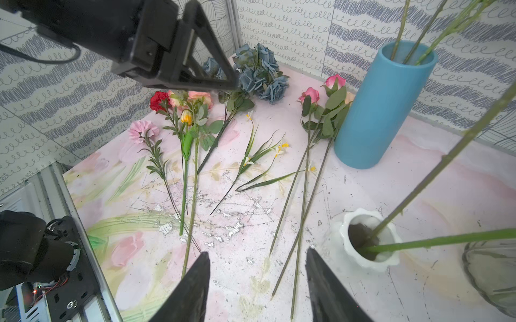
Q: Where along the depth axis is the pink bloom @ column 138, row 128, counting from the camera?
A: 0.489 meters.
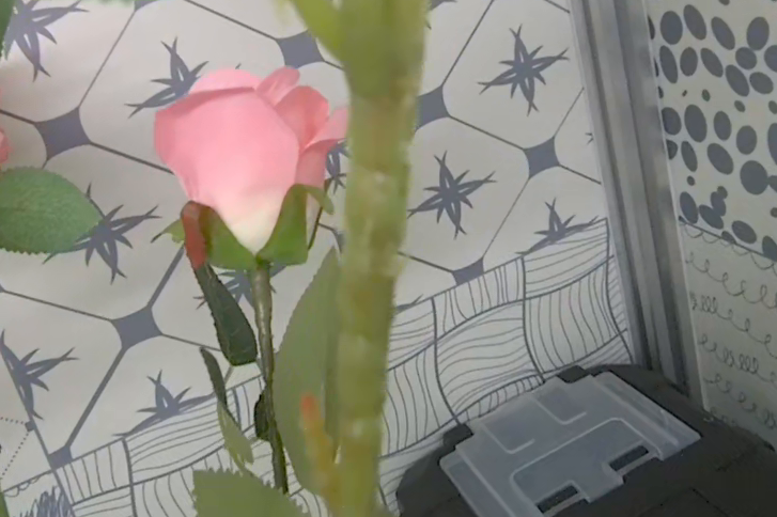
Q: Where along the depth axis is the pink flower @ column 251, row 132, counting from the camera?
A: 0.200 meters.
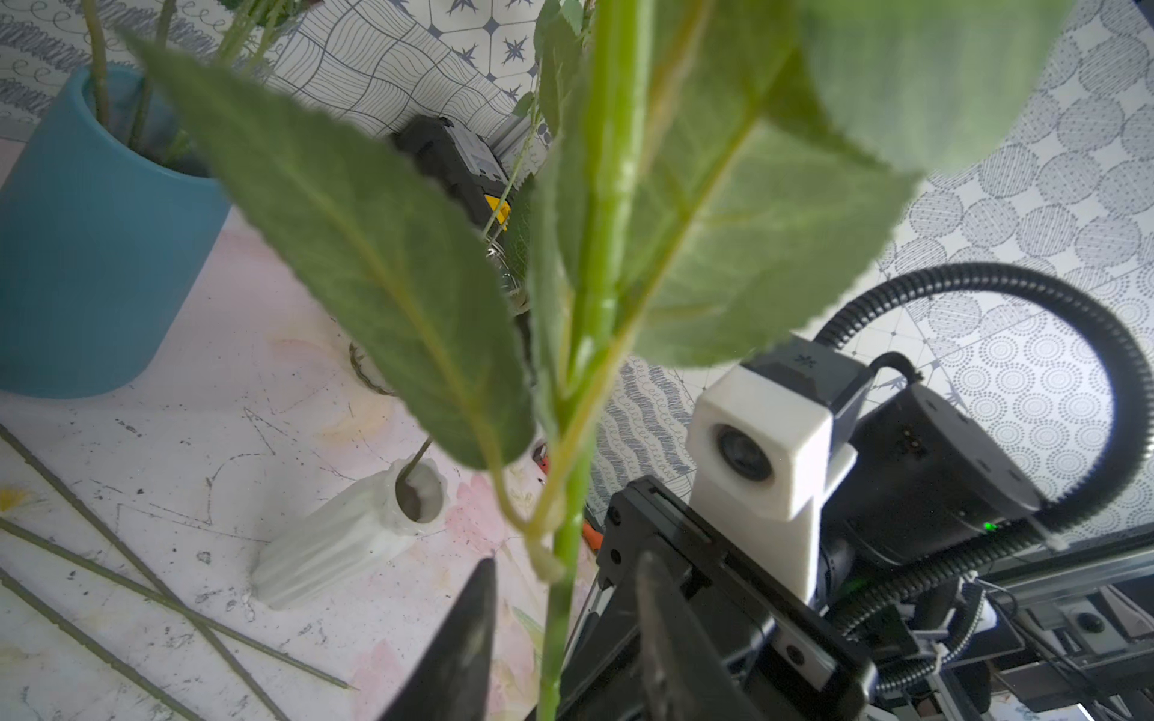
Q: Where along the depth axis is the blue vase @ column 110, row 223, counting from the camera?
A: 0.208 meters.
